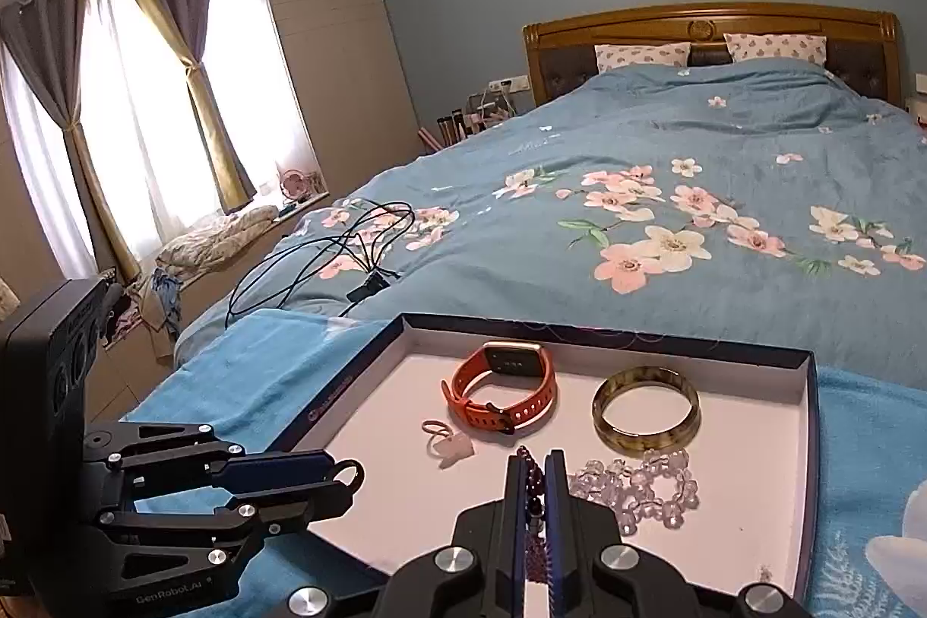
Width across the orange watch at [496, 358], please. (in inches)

Approximately 2.6 in.

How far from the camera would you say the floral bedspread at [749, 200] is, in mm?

Approximately 691 mm.

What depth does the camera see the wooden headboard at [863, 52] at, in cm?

Approximately 123.4 cm.

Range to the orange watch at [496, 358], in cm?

Approximately 31.0 cm.

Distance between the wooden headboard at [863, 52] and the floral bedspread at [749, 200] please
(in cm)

Approximately 149.3 cm.

